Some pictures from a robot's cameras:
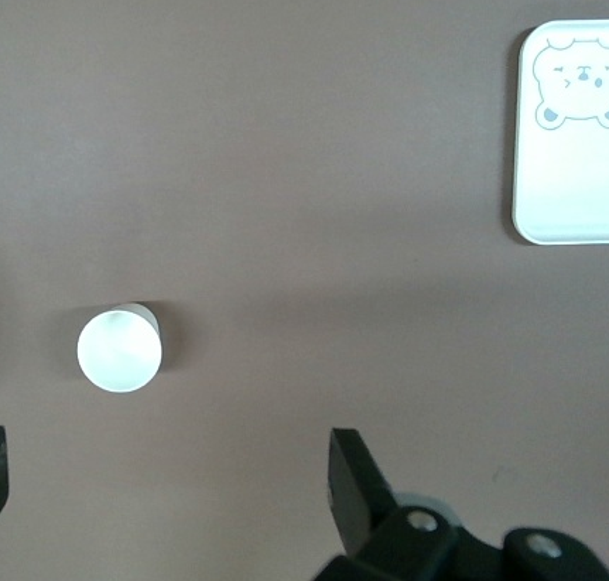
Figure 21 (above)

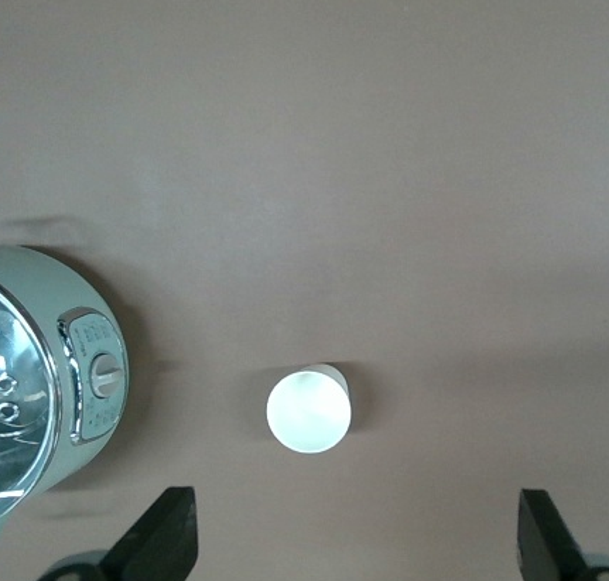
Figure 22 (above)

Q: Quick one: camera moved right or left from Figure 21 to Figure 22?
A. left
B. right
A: A.
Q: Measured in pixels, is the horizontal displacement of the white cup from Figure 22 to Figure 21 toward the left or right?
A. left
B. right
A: A.
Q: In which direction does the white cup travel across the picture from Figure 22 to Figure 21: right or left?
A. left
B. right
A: A.
